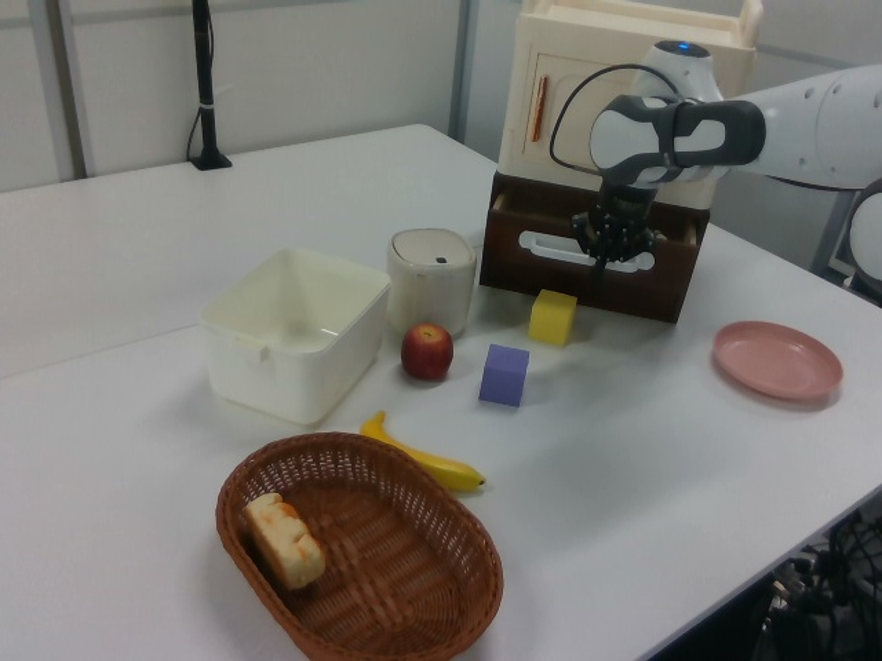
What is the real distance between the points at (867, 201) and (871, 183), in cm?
10.1
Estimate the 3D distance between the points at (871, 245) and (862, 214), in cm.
3.0
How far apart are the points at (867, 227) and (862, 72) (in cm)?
17.7
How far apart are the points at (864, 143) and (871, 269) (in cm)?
12.7
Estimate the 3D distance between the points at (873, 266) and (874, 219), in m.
0.036
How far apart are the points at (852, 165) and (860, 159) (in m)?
0.013
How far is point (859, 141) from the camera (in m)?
0.712
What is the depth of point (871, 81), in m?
0.711
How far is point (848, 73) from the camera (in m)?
0.749
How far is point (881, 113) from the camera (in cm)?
69.2
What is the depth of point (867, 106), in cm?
70.4
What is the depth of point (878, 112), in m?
0.694
